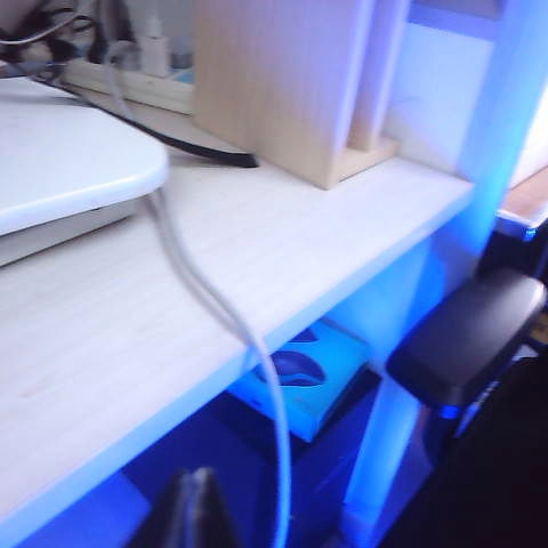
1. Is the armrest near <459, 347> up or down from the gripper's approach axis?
down
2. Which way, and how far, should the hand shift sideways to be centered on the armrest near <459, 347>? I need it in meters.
0.193 meters right
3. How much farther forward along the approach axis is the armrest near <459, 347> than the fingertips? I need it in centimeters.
30.7 centimeters
